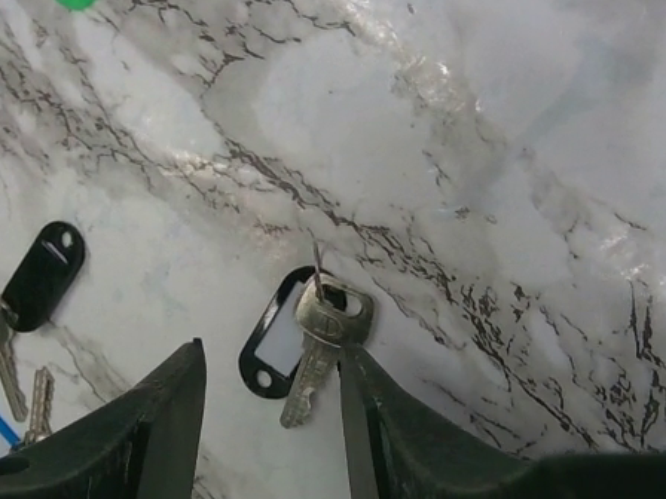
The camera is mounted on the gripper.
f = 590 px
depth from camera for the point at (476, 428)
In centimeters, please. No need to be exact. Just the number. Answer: 17
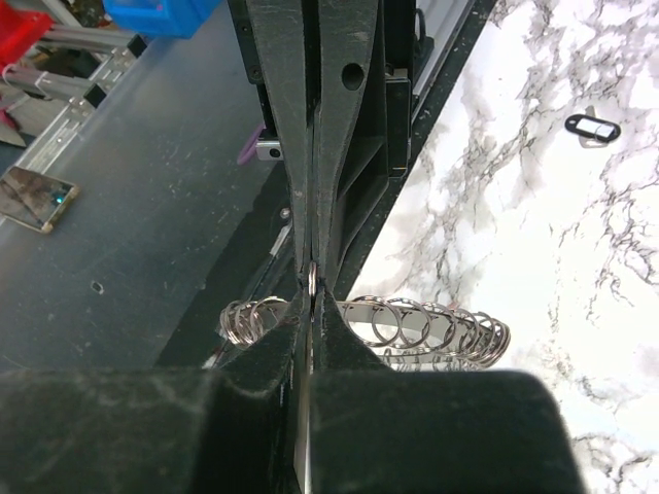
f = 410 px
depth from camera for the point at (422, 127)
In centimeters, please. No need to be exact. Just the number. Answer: 45
